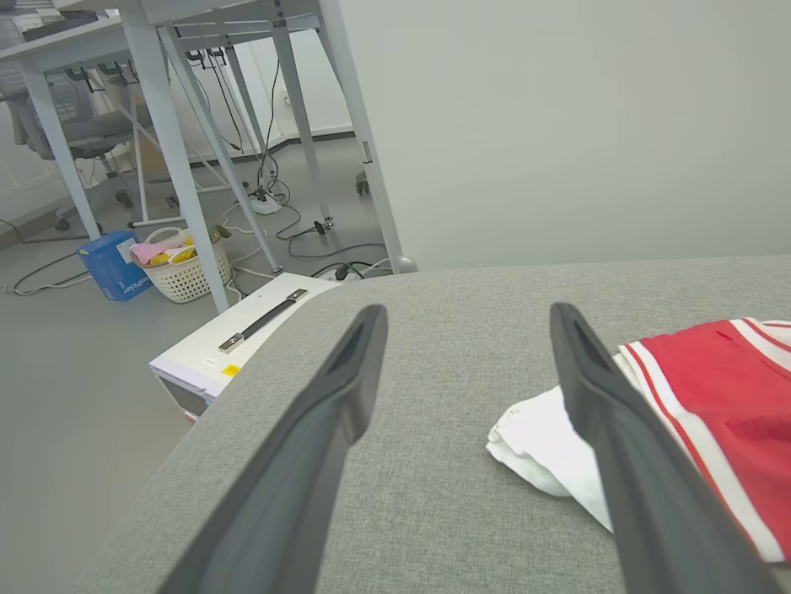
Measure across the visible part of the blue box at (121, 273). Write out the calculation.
Real size: about 20.7 cm
Endpoints: (101, 236), (133, 296)
Apparent size = sqrt((133 - 101)^2 + (296 - 236)^2) = 68 px
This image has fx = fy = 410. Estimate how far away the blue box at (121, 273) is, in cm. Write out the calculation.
Depth = focal length * real size / apparent size = 410 * 20.7 / 68 = 124.8 cm
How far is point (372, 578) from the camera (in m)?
0.204
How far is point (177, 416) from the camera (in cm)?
83.4
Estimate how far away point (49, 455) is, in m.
0.797
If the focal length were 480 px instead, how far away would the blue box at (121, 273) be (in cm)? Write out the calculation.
Depth = focal length * real size / apparent size = 480 * 20.7 / 68 = 146.1 cm
